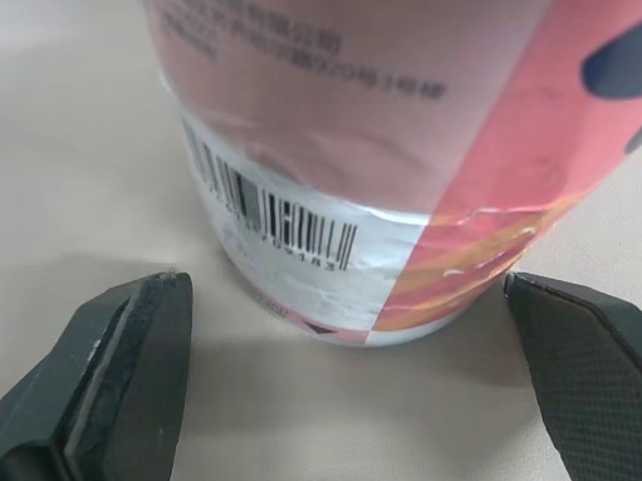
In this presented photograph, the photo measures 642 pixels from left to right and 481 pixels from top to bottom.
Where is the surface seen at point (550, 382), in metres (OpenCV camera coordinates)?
(0.039, 0.024, 0.083)

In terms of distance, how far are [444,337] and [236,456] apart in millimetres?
46

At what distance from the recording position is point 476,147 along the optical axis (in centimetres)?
5.0

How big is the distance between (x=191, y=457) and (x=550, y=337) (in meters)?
0.067

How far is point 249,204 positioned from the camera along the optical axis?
0.213 feet

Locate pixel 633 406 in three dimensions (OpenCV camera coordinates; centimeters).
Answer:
(4.1, 2.2, 6.5)

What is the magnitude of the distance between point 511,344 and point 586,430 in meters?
0.026

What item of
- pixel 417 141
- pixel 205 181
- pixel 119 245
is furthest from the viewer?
pixel 119 245

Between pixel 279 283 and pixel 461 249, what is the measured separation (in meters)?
0.030

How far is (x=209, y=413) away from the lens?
91mm

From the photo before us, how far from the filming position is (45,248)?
0.338 ft

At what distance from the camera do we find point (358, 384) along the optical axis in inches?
3.73

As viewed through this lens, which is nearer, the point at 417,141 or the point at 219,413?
the point at 417,141

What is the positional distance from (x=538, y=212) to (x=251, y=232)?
3.8 centimetres

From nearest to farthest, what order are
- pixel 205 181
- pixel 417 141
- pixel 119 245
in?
pixel 417 141 → pixel 205 181 → pixel 119 245

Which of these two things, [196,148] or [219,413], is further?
[219,413]

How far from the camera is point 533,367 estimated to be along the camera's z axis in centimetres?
8.7

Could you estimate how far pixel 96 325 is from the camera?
6.6cm

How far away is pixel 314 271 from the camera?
71 millimetres

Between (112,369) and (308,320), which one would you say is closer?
(112,369)

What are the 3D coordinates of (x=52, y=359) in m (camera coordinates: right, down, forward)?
(-0.035, 0.015, 0.062)

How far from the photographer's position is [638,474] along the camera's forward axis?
0.210 feet

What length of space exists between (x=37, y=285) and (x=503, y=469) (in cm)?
9.9
